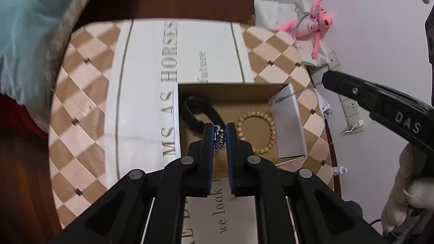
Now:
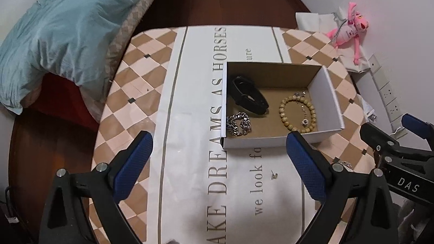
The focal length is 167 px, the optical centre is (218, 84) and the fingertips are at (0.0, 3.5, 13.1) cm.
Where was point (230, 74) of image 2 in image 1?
[181, 94]
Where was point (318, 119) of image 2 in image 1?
[277, 136]
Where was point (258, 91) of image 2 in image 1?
[214, 110]
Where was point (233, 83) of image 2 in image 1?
[186, 106]
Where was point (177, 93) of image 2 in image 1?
[122, 111]
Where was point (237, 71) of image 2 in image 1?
[190, 91]
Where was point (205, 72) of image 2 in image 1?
[153, 82]
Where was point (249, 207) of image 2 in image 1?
[213, 227]
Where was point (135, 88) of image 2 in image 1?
[77, 105]
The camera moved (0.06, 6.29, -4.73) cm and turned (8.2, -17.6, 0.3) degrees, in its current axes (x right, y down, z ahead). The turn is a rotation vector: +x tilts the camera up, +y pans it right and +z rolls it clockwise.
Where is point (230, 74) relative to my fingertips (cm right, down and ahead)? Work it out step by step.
Same point in image 1: (181, 94)
Lens distortion: small
Without the rotation = (181, 94) rotated by (-8.2, 17.6, -0.3) degrees = (233, 118)
Parallax in y = 118 - 74 = 44 px
Pixels from centre = 118 - 84 = 34 px
Depth = (focal length · move down - pixels from centre · move ahead) / parallax = (167 · 6.29 - 34 · (-4.73)) / 44 = (1050.43 - (-160.82)) / 44 = 1211.25 / 44 = 27.5 cm
Right of the camera = (x - centre x) · depth / focal length = (230 - 218) · 27.5 / 167 = 2.0 cm
Down from the camera = (y - centre y) · depth / focal length = (74 - 84) · 27.5 / 167 = -1.6 cm
From the fingertips = (right, down, depth) - fingertips = (2.0, -1.6, 27.5) - (0.0, 3.5, 13.1) = (2.0, -5.1, 14.4) cm
Is that point where the fingertips would close? no
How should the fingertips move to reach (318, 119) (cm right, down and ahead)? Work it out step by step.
Same point in image 1: (277, 136)
Lens distortion: large, but it mostly cancels out here
Without the rotation = (277, 136) rotated by (-8.2, 17.6, -0.3) degrees = (351, 176)
Parallax in y = 176 - 119 = 57 px
Pixels from centre = 176 - 84 = 92 px
Depth = (focal length · move down - pixels from centre · move ahead) / parallax = (167 · 6.29 - 92 · (-4.73)) / 57 = (1050.43 - (-435.16)) / 57 = 1485.59 / 57 = 26.1 cm
Right of the camera ≈ 18.4 cm
Down from the camera ≈ 6.4 cm
From the fingertips = (right, down, depth) - fingertips = (18.4, 6.4, 26.1) - (0.0, 3.5, 13.1) = (18.4, 2.9, 13.0) cm
Is that point where the fingertips would close? no
